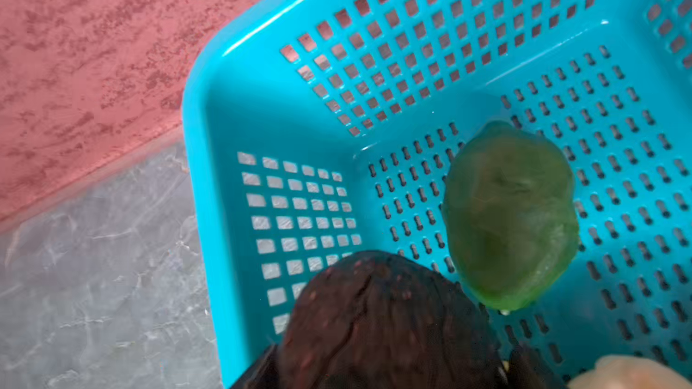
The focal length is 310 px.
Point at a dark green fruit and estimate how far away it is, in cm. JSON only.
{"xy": [511, 212], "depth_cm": 13.4}
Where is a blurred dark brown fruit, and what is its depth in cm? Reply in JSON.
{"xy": [386, 349], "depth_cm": 7.0}
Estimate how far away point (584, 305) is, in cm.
16.9
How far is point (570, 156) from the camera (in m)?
0.185
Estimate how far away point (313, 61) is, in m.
0.162
